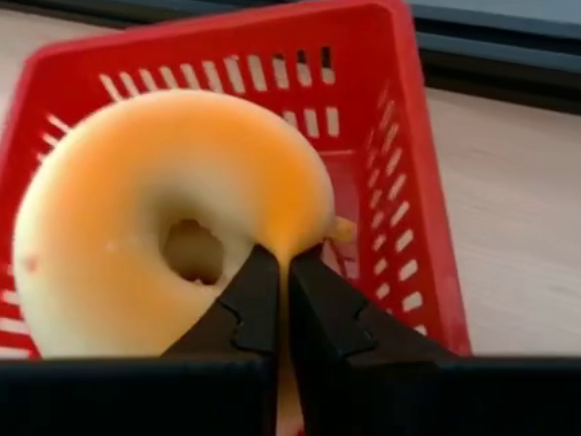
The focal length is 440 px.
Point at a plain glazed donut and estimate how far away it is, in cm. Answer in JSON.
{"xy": [183, 161], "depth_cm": 11.2}
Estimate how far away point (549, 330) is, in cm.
12.0
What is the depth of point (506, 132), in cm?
14.6
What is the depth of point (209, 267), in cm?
11.7
